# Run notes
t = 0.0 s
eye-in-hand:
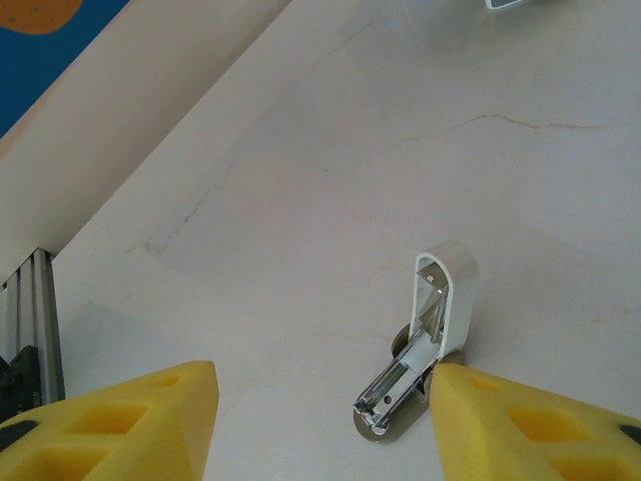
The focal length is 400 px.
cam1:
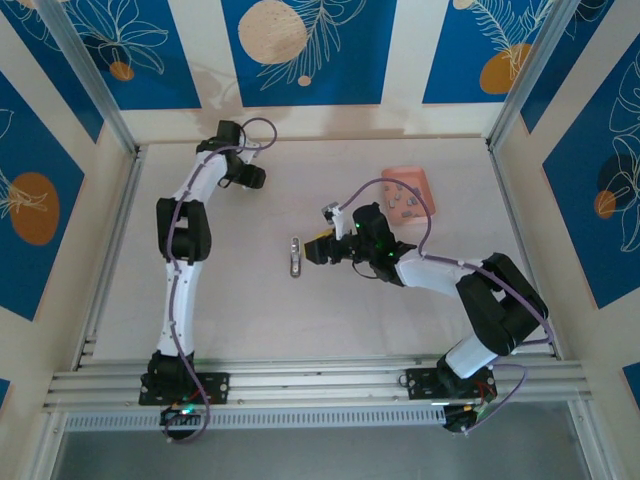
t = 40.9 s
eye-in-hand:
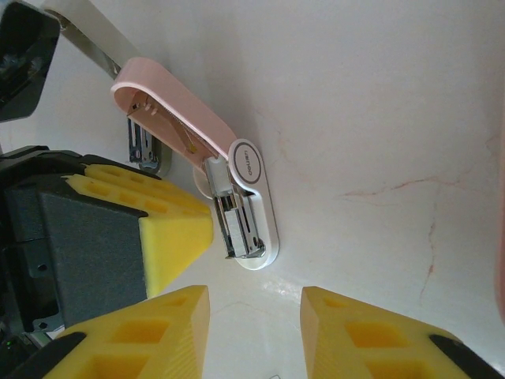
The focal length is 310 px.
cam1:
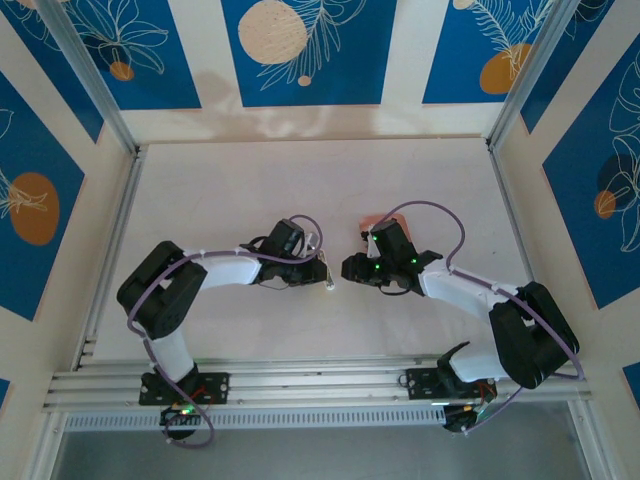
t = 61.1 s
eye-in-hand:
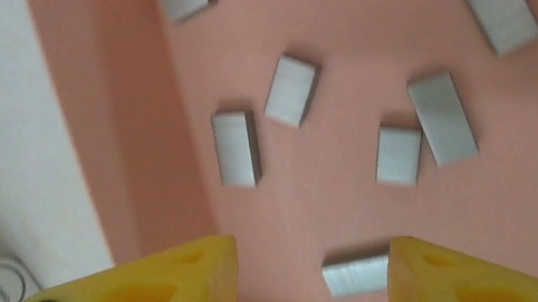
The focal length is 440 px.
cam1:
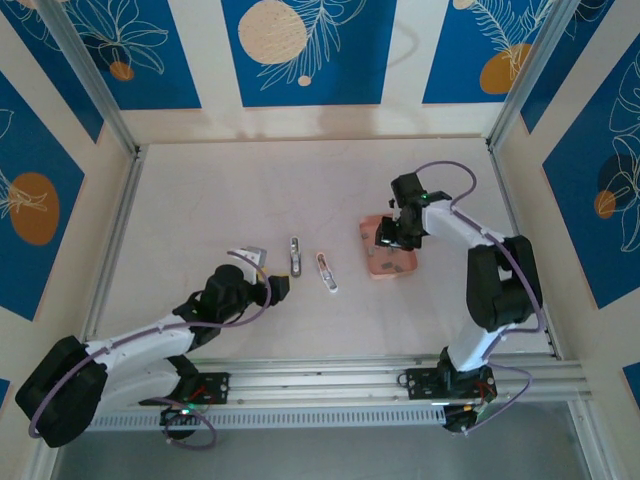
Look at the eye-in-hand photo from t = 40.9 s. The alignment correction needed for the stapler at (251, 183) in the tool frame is 2 mm to the left and 7 mm up.
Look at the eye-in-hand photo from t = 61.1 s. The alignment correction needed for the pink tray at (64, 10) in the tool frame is 63 mm to the left and 43 mm up.
